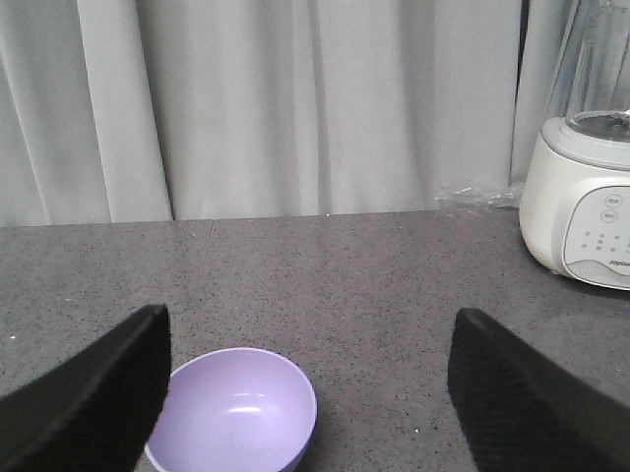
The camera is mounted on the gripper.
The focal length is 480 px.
how far in front of the tool tip is the bowl at (x=239, y=412), along the approach
(in m) Number only.
0.245
Do I correct left or right to get aligned with the bowl at (x=239, y=412)?
left
